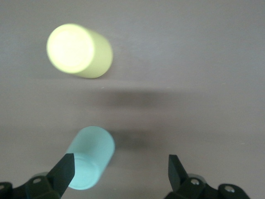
Query: How far should the jaws open to grab the yellow cup at (x=78, y=50)? (in millimetres)
Result: About 57 millimetres.
Query: What's the camera depth reading for the yellow cup at (x=78, y=50)? (in millimetres)
Result: Somewhere near 187 millimetres.
Query: what's the real distance the mint cup at (x=91, y=155) to the yellow cup at (x=78, y=50)
(in millimetres)
Result: It's about 137 millimetres.
